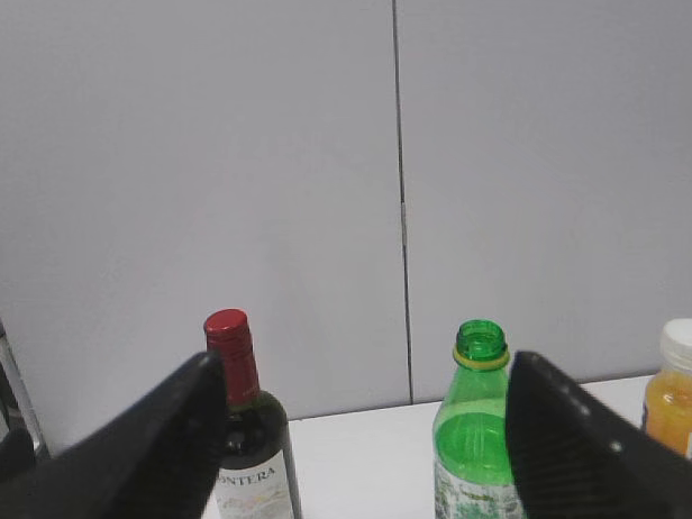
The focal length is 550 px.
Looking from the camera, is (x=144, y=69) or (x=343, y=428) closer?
(x=144, y=69)

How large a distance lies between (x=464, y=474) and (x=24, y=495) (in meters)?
0.310

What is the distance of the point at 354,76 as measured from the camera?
503 millimetres

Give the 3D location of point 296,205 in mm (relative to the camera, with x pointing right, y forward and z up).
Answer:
(-50, 549, 54)

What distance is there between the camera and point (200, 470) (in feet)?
0.342

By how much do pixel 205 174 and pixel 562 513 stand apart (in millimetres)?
485

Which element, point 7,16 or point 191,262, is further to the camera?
point 191,262

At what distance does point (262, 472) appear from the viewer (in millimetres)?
356

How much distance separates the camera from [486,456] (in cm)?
33.6

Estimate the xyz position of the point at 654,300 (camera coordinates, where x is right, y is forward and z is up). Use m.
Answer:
(0.349, 0.625, -0.046)

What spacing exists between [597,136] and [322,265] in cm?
30.3

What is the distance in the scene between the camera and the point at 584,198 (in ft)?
1.861

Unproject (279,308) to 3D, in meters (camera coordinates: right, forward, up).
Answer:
(-0.072, 0.595, -0.052)

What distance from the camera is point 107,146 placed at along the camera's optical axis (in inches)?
20.15

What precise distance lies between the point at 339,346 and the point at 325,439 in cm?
9.9

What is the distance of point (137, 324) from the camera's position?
588 mm

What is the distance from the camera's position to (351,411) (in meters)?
0.656

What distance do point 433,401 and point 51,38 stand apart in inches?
21.03

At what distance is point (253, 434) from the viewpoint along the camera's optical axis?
1.152 ft

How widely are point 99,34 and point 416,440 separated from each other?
48.6 cm

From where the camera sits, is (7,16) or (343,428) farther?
(343,428)
